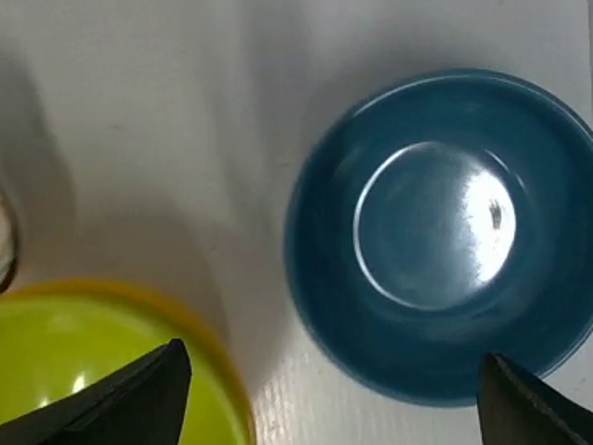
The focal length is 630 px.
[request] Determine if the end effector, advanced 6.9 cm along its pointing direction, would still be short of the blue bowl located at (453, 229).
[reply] yes
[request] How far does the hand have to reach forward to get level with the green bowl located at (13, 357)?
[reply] About 3.5 cm, forward only.
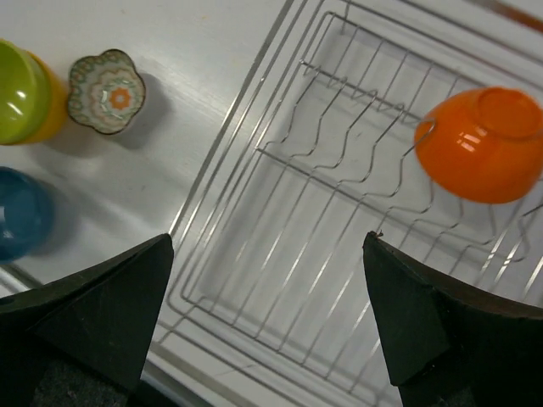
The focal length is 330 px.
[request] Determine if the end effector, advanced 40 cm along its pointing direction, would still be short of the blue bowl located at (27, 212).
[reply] no
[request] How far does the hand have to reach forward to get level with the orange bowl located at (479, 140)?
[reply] About 13.6 cm, forward only.
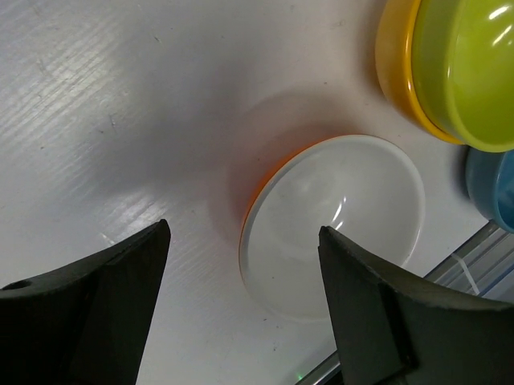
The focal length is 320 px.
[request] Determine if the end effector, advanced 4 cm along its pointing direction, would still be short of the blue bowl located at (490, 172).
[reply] yes
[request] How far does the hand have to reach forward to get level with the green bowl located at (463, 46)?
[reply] About 10.3 cm, forward only.
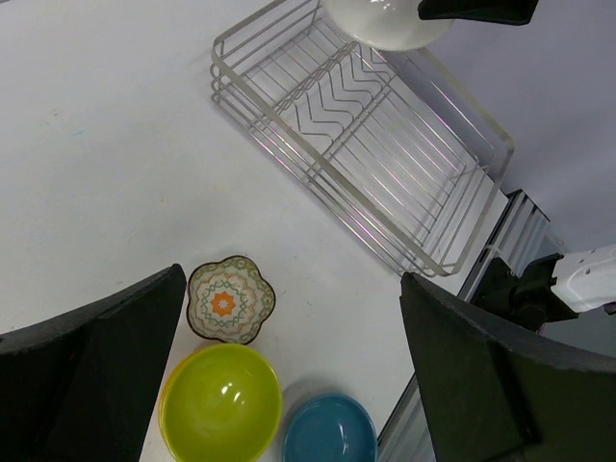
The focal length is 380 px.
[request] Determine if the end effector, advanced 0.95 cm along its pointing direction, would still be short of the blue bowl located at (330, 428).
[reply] yes
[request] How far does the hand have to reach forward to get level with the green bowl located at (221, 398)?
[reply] About 3.0 cm, forward only.
